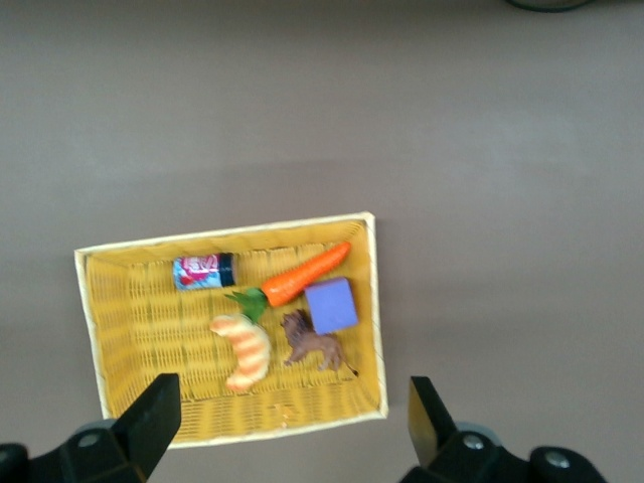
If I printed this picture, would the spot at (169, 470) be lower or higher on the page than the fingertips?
lower

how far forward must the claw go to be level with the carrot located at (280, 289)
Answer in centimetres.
37.8

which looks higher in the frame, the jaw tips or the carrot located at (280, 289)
the carrot located at (280, 289)

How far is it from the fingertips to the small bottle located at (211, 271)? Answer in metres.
0.385

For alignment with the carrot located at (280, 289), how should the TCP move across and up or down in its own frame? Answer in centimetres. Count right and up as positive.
[-4.7, -4.9]

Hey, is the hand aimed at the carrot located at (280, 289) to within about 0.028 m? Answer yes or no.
no

